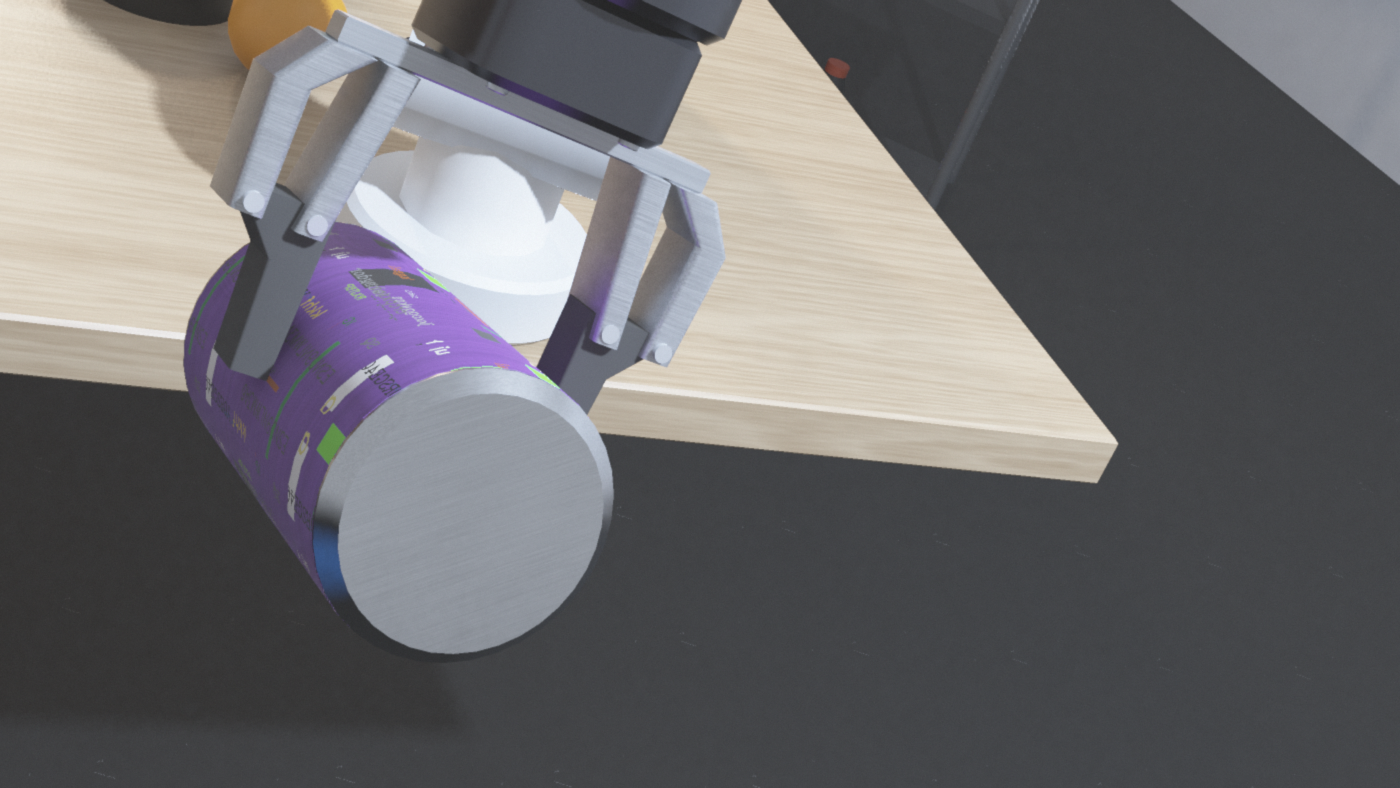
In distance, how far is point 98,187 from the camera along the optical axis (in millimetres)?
1051

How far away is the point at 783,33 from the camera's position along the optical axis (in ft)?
5.088

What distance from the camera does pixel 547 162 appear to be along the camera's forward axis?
102.4 cm

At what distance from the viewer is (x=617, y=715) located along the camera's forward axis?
1878 mm

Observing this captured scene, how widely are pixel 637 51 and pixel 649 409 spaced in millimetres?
603

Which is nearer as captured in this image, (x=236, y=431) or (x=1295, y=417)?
(x=236, y=431)

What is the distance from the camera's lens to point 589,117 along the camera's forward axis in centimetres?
49.0

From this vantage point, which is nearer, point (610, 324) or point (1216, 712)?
point (610, 324)

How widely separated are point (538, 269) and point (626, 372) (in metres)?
0.066

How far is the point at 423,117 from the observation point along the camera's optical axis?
40.06 inches

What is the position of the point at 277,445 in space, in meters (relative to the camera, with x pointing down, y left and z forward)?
(0.011, 0.090, 0.485)

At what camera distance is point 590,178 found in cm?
102.6

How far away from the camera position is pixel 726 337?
3.771 feet

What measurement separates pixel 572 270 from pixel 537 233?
2.4cm

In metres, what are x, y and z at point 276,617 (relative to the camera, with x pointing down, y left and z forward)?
(0.179, 0.339, 1.827)

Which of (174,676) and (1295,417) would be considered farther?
(1295,417)

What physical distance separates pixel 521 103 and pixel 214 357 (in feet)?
0.315
